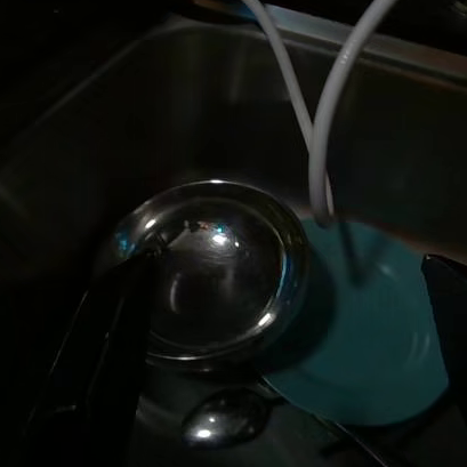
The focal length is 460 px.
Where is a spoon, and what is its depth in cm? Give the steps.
Pixel: (226, 418)
Endpoints: (182, 433), (269, 404)
Size in the image = sqrt((269 - 182)**2 + (433 - 404)**2) = 92 px
Physical size ~ 7.4 cm
Depth = focal length * physical size / size in the image = 460 * 7.4 / 92 = 37.0 cm
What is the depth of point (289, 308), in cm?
36.1
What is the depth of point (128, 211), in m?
0.440
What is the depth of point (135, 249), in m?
0.408
